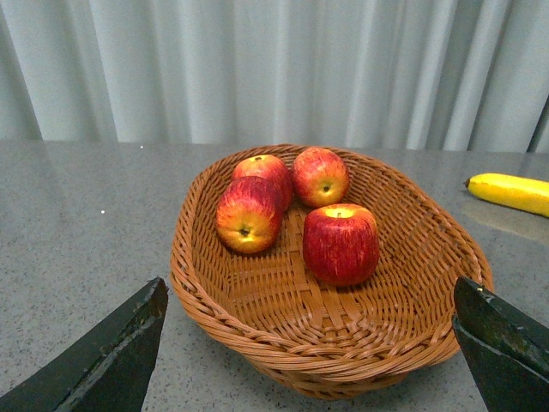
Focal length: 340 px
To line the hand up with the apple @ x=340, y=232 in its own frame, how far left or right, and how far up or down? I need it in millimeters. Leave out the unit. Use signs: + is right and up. [43, -79]
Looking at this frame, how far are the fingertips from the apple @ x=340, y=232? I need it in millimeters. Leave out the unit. 172
